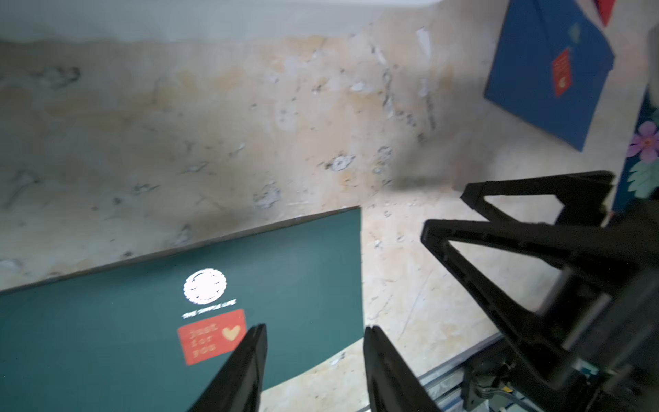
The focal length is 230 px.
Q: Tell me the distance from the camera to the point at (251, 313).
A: Roughly 0.151 metres
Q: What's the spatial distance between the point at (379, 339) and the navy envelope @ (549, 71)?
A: Roughly 0.319 metres
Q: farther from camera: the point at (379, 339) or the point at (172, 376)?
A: The point at (172, 376)
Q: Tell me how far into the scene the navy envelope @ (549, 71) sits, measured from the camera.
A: Roughly 0.238 metres
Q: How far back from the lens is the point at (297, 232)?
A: Roughly 0.153 metres
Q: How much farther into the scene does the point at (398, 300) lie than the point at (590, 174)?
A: Roughly 0.065 metres
